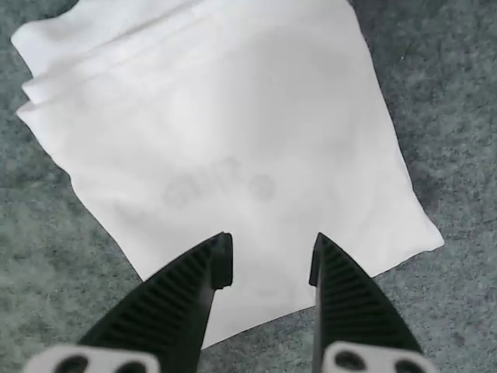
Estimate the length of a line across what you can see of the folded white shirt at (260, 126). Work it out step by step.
Physical size: about 15.6 cm
Edges: (79, 198), (377, 81)
Size in pixels = sqrt((377 - 79)^2 + (198 - 81)^2) = 320 px
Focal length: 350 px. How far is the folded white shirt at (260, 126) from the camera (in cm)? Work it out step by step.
Depth = focal length * physical size / size in pixels = 350 * 15.6 / 320 = 17.1 cm
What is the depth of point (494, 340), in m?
0.213
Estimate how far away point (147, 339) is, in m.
0.081
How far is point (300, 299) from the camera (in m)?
0.195
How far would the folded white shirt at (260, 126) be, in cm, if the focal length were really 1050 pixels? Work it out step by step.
Depth = focal length * physical size / size in pixels = 1050 * 15.6 / 320 = 51.2 cm
